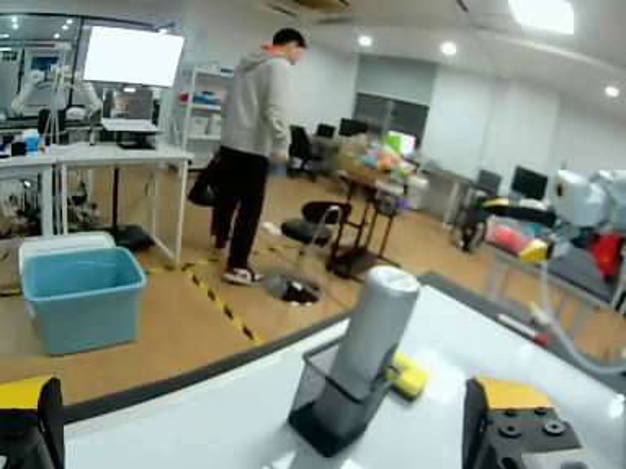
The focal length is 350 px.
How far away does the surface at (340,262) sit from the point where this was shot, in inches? The surface at (340,262) sits about 107.3 inches away.
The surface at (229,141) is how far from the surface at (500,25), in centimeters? 317.6 centimeters
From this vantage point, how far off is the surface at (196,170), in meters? Roughly 4.513 meters from the viewpoint.
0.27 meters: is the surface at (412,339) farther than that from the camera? yes
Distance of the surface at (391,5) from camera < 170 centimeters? no
